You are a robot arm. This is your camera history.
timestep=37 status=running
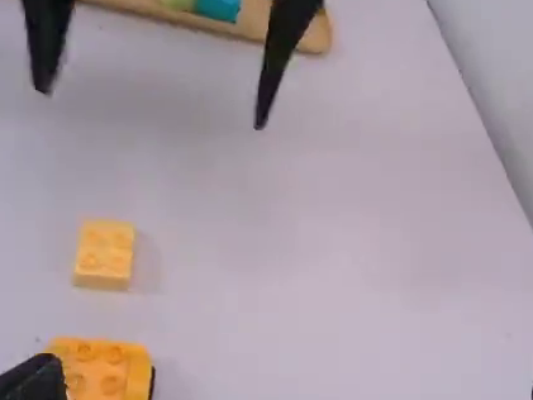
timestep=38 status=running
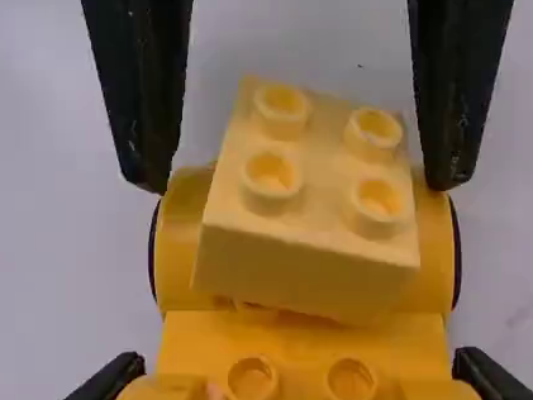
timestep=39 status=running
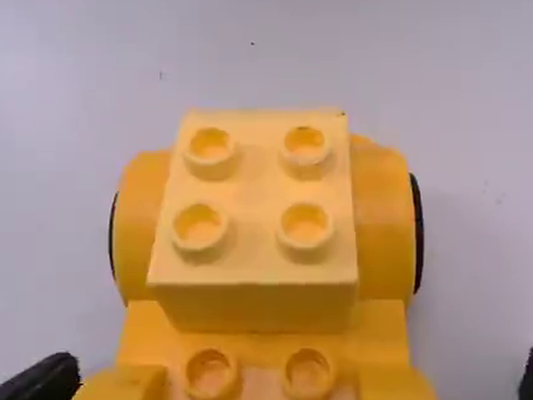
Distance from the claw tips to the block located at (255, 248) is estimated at 34 millimeters.
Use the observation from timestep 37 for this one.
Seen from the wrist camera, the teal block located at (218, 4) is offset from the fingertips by 81 millimeters to the left.
